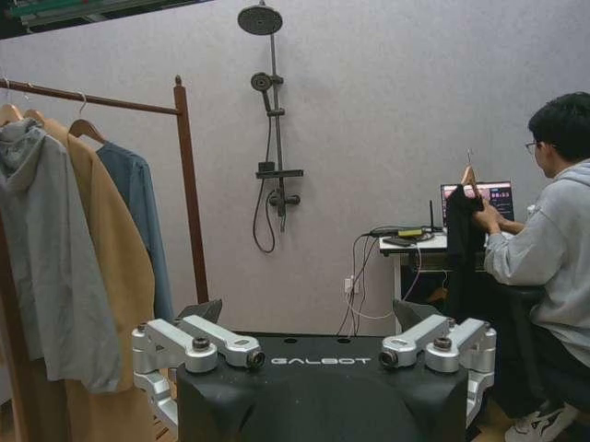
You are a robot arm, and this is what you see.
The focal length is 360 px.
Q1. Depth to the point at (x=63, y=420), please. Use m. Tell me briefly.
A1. I'd estimate 1.13m.

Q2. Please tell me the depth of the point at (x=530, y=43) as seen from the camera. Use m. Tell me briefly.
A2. About 1.86m from the camera.

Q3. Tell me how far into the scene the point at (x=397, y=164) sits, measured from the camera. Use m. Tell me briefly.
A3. I'd estimate 2.09m.

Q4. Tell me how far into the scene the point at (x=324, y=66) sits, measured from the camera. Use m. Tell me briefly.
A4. It's 2.10m away.

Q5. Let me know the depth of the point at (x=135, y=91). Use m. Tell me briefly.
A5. Maybe 2.40m.

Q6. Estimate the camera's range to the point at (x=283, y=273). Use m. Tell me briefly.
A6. Maybe 2.35m.

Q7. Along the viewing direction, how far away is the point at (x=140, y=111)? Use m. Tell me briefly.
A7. 2.37m.

